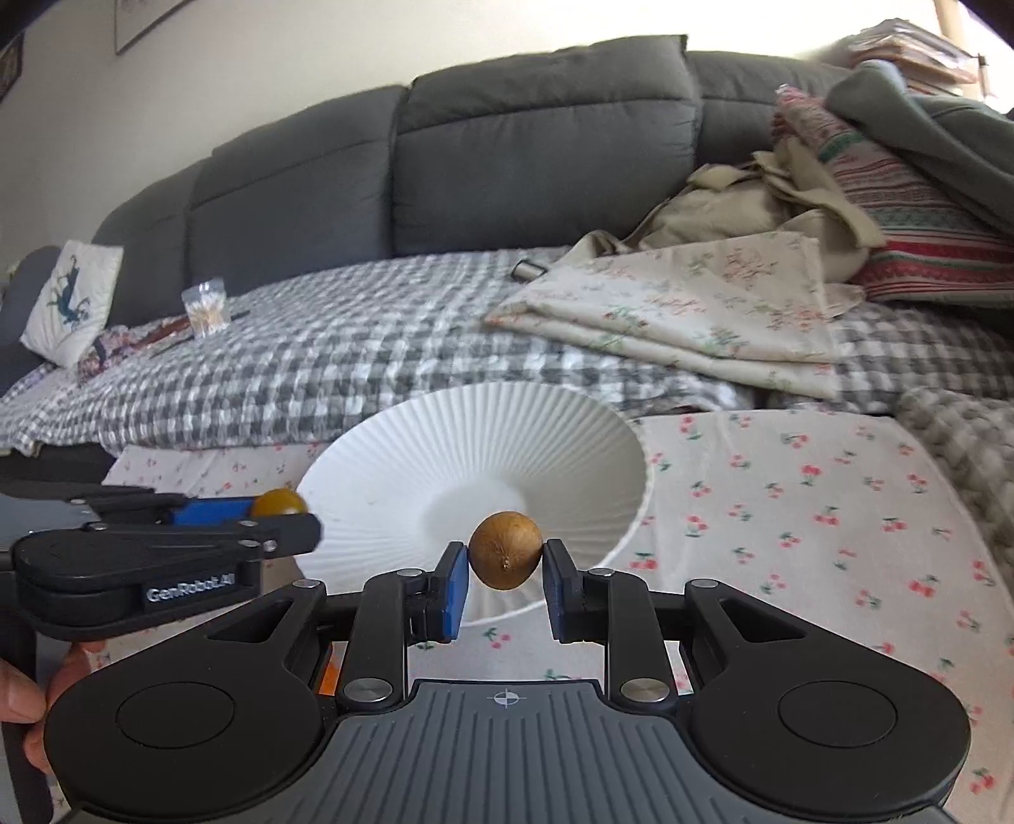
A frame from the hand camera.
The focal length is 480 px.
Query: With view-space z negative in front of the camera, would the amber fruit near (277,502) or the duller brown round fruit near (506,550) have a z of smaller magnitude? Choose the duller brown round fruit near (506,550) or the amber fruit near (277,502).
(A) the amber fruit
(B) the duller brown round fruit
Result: B
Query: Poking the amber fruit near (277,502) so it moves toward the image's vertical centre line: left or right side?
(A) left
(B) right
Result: A
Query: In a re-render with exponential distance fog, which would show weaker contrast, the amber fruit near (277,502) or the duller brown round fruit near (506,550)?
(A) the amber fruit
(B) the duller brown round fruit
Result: A
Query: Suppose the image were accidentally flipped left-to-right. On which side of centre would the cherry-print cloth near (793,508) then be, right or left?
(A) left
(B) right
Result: A
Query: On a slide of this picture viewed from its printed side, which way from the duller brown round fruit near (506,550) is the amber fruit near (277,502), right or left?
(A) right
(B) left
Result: B
